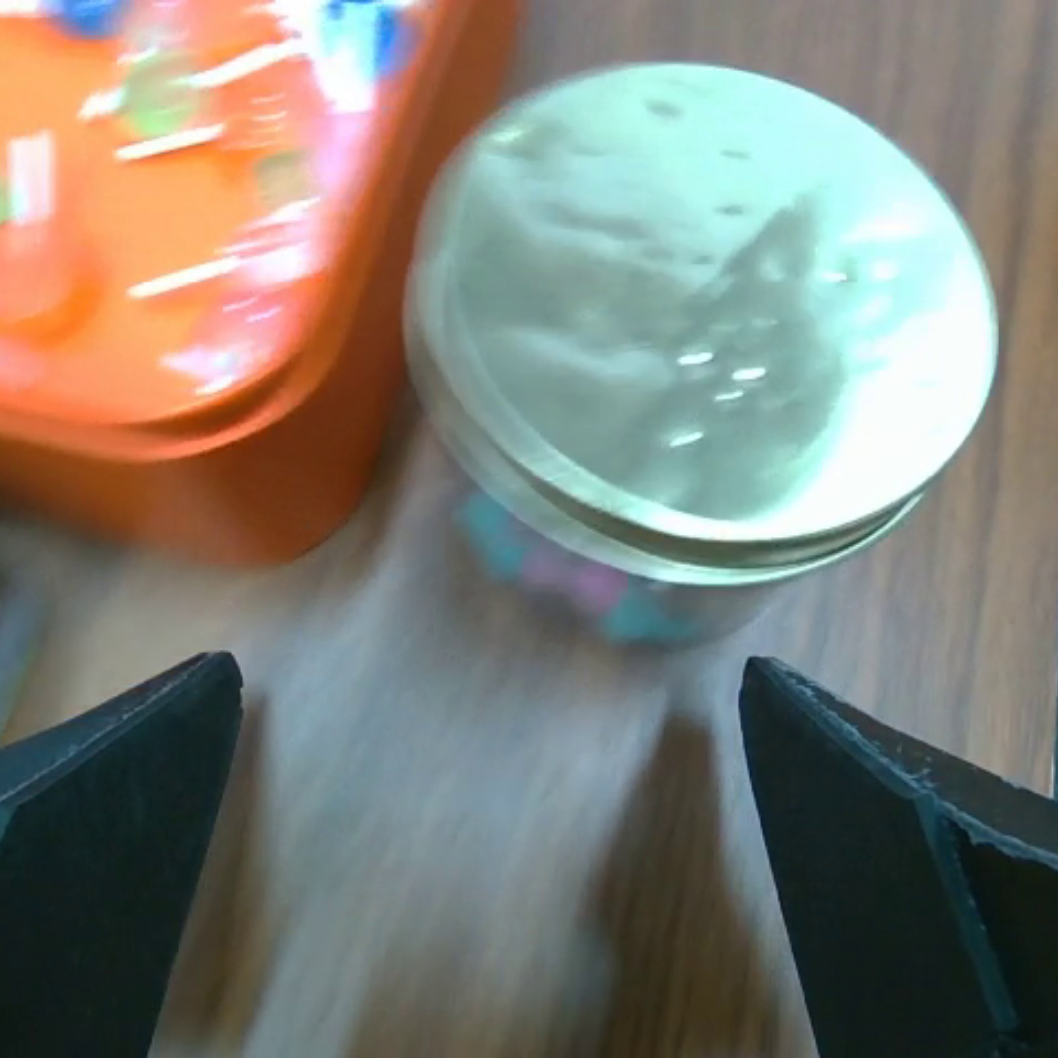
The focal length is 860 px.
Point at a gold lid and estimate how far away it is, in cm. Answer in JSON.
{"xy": [702, 303], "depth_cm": 12.0}
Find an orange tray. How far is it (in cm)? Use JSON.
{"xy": [98, 428], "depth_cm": 11.9}
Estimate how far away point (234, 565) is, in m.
0.168
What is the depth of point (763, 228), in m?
0.124
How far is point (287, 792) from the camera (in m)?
0.155
